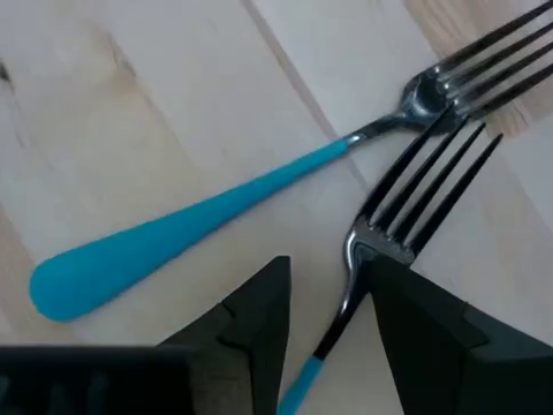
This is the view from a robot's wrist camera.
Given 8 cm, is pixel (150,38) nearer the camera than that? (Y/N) N
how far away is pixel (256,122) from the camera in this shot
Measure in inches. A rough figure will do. 4 in
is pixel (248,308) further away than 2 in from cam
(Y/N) Y
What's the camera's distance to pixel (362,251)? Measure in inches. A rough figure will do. 4 in
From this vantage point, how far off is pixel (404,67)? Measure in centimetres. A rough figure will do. 11 cm
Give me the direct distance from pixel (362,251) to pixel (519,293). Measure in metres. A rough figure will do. 0.05 m
